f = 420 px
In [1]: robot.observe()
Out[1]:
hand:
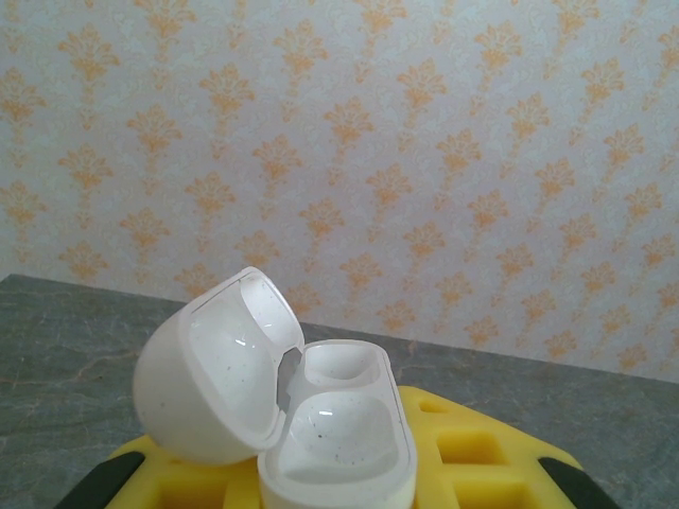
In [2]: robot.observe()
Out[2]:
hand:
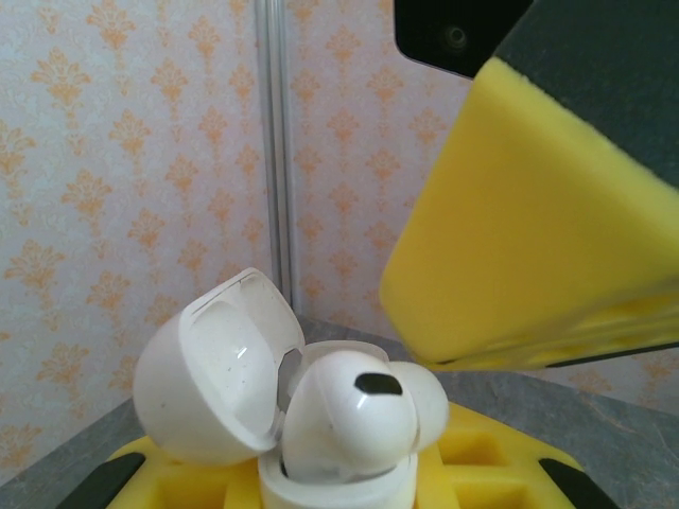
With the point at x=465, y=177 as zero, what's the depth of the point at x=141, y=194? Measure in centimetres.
49.0 cm
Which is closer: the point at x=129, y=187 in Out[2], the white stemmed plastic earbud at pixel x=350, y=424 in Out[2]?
the white stemmed plastic earbud at pixel x=350, y=424 in Out[2]
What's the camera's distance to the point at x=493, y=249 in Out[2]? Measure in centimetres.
5.1 cm
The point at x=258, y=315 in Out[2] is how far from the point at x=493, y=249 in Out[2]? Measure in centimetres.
4.9 cm
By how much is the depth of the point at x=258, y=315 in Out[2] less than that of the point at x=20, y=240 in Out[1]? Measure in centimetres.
43.1 cm
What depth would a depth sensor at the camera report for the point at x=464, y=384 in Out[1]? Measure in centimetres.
56.8 cm
